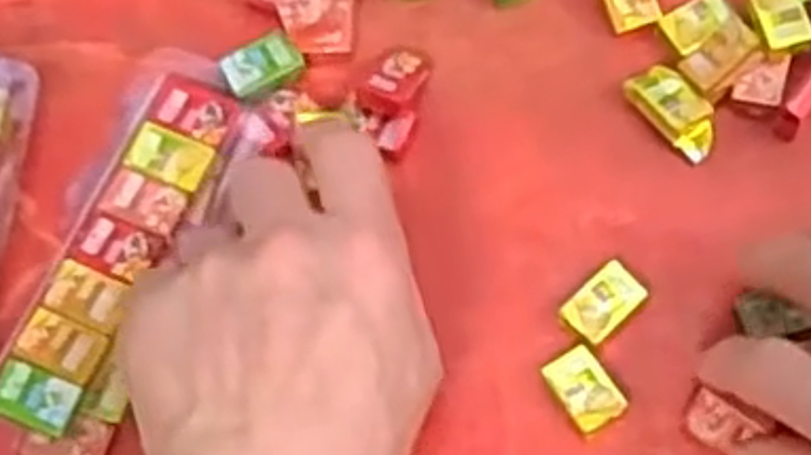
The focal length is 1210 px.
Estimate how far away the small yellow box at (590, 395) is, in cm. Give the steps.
Edge pixels: (560, 354), (608, 425)
Real span ≈ 2.7 cm
Apparent span = sqrt((608 - 560)^2 + (425 - 354)^2) = 86 px
Distance = focal length * real span / apparent span = 1210 * 2.7 / 86 = 38.0 cm
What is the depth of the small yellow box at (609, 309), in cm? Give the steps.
Edge pixels: (573, 335), (634, 274)
Real span ≈ 2.8 cm
Apparent span = sqrt((634 - 573)^2 + (335 - 274)^2) = 86 px
Distance = focal length * real span / apparent span = 1210 * 2.8 / 86 = 39.4 cm
